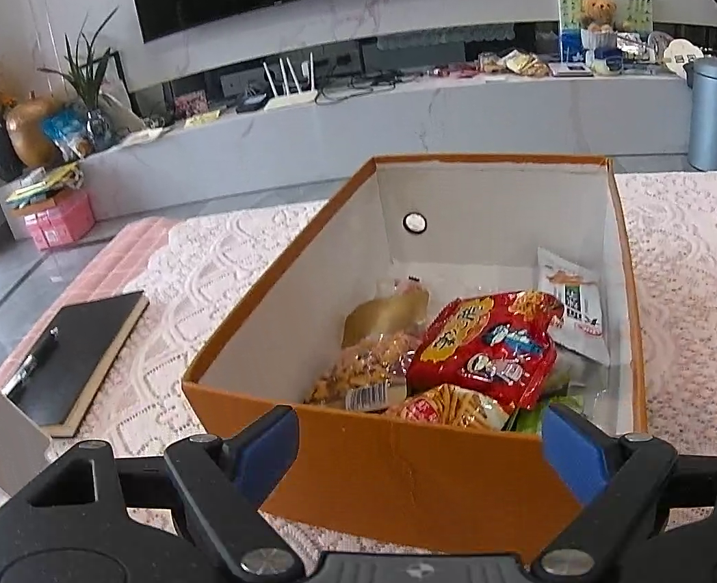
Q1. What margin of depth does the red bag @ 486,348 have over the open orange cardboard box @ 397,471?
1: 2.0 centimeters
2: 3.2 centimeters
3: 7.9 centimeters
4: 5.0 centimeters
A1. 3

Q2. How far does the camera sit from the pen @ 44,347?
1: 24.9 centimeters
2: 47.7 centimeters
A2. 2

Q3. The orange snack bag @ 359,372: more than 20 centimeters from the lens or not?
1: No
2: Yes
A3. 2

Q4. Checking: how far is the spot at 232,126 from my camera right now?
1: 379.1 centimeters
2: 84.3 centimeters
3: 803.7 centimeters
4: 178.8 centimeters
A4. 4

